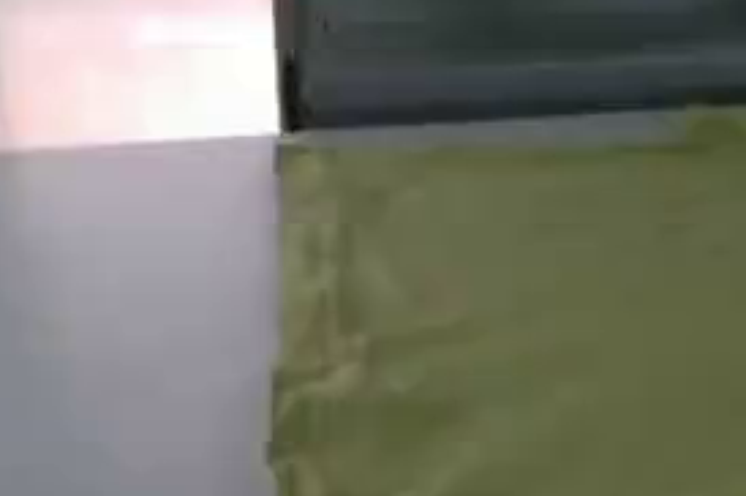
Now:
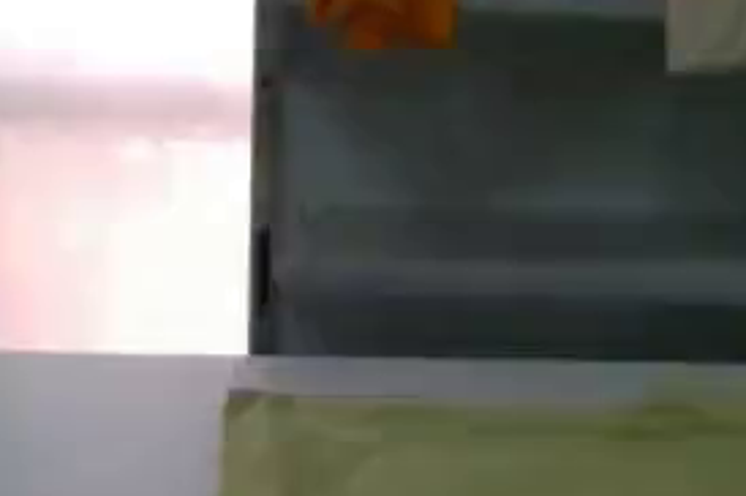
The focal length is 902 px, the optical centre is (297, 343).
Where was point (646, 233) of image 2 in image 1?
[687, 25]
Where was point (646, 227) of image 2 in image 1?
[687, 20]
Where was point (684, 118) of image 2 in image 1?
out of view
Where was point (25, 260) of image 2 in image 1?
[54, 117]
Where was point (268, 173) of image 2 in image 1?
out of view
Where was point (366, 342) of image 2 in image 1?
hidden
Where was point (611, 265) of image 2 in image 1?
[650, 55]
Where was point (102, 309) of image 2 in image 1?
hidden
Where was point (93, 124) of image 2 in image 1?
out of view
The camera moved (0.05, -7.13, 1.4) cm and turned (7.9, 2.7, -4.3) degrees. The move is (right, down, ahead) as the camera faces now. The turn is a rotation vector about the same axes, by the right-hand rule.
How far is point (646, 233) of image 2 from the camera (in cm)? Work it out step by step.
Same point in image 1: (687, 25)
Lens distortion: small
With the camera's turn undone = (687, 25) rotated by (-7.9, -2.7, 4.3) degrees = (642, 190)
Parallax in y = 190 - 233 = -43 px
Pixels from centre = 190 - 343 = -153 px
Depth = (focal length * move down - pixels from centre * move ahead) / parallax = (902 * (-7.13) - (-153) * 1.4) / (-43) = (-6431.26 - (-214.2)) / (-43) = -6217.06 / (-43) = 144.6 cm
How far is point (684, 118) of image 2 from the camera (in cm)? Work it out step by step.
Same point in image 1: out of view, so can't triangulate
Depth by eye ~ 151.2 cm
